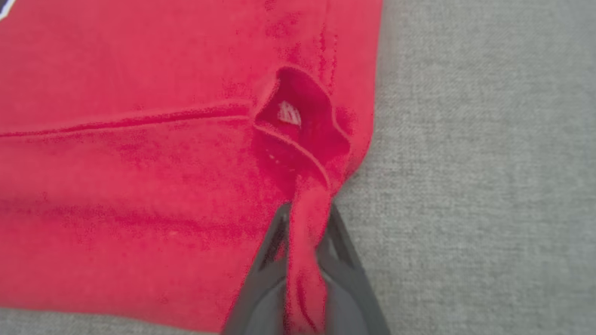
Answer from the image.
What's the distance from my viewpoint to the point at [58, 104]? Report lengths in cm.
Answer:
12 cm
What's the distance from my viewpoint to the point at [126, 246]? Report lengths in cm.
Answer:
10 cm
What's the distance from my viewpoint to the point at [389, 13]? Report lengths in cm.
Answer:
12 cm
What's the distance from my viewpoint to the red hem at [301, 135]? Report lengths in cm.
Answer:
10 cm
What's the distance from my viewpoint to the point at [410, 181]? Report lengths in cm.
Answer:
10 cm
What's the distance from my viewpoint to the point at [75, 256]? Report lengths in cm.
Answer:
10 cm
